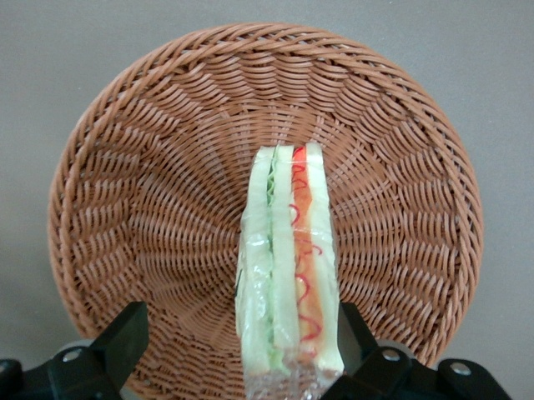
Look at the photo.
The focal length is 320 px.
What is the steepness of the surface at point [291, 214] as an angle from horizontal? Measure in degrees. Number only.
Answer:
50
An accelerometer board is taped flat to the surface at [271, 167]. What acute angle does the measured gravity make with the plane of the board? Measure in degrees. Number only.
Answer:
32
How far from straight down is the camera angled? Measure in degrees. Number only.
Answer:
12
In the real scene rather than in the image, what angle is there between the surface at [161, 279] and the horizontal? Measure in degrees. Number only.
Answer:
7
